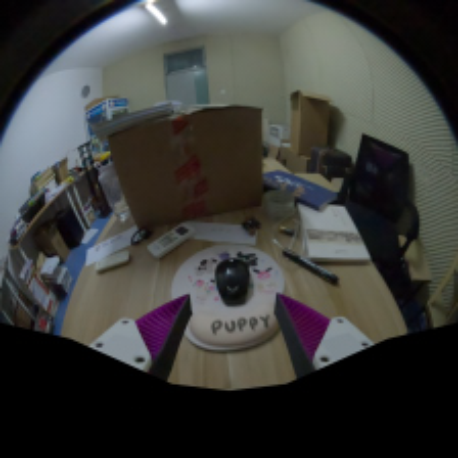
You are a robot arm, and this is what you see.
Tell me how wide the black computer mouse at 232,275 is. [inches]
2.4 inches
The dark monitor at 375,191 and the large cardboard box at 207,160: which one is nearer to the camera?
The large cardboard box
